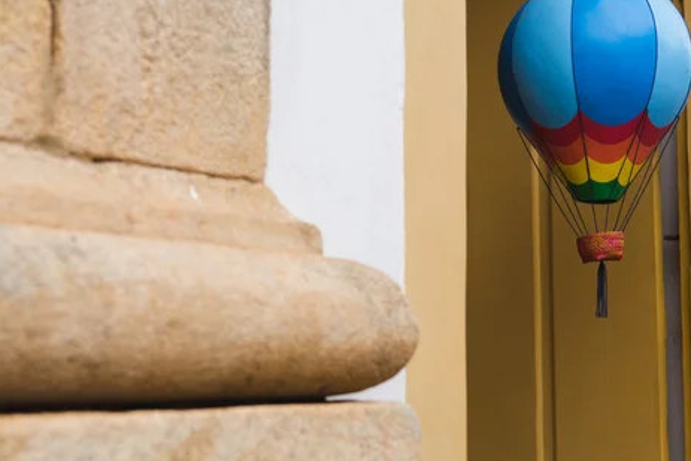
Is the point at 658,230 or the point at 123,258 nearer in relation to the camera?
the point at 123,258

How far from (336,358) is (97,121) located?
294 mm

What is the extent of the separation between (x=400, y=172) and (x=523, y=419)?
66.8 inches

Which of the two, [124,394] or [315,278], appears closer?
[124,394]

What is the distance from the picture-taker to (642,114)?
234 cm

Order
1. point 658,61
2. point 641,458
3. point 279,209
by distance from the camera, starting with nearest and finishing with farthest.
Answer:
1. point 279,209
2. point 658,61
3. point 641,458

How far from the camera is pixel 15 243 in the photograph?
78 cm

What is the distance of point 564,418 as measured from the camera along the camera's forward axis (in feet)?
10.1

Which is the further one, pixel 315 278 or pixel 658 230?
pixel 658 230

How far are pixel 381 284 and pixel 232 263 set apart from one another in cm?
19

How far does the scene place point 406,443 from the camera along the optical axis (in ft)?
3.60

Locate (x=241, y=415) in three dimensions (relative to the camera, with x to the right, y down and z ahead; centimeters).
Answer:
(-9, 15, 94)

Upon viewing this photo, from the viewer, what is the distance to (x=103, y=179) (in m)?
0.96

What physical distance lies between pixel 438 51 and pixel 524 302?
1580 millimetres

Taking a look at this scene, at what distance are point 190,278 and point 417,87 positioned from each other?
792mm

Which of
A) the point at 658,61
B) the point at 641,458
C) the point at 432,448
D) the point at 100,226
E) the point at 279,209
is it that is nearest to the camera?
the point at 100,226

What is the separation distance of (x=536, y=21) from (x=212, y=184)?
1.45 m

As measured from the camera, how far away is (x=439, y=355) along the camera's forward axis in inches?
65.5

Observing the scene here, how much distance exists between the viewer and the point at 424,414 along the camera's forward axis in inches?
64.1

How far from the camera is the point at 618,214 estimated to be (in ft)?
9.79

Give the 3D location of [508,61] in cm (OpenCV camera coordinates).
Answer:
(35, -36, 242)

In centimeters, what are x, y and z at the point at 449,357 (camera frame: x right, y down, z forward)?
(16, 19, 169)

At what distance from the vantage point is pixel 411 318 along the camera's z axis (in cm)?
111
